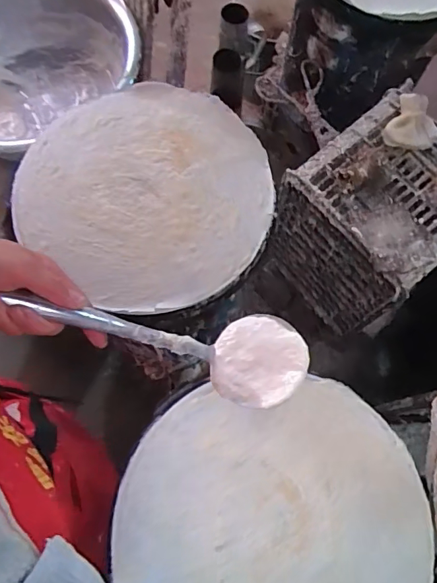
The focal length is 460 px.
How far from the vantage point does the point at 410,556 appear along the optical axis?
56.7cm

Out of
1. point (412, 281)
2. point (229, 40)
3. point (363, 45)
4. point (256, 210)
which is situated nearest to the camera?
point (256, 210)

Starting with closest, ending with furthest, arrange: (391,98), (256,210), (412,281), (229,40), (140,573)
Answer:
(140,573), (256,210), (412,281), (391,98), (229,40)

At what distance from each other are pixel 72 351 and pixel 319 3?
1.168 meters

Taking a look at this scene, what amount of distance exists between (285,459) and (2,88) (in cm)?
115.1

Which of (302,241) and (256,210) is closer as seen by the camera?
(256,210)

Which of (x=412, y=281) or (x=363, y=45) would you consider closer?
(x=412, y=281)

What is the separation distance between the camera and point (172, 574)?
0.559m

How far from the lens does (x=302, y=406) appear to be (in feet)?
2.010

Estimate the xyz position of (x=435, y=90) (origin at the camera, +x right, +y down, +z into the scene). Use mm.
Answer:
(1053, -973, 2179)

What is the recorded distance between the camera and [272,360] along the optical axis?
0.489 meters

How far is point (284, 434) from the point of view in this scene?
60.4 centimetres

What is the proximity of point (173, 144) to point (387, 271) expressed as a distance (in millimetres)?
419

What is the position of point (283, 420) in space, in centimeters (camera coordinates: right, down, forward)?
(8.5, 16.7, 60.7)

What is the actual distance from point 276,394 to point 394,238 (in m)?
0.459

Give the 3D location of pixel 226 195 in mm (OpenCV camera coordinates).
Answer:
(12, -146, 698)

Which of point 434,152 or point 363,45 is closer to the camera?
point 434,152

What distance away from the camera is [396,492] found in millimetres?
591

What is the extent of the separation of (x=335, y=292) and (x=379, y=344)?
1.934 ft

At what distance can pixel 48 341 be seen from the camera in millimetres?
1447

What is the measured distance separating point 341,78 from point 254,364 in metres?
0.891

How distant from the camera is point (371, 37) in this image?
3.195 ft

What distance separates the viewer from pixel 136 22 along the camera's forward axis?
108.6 cm
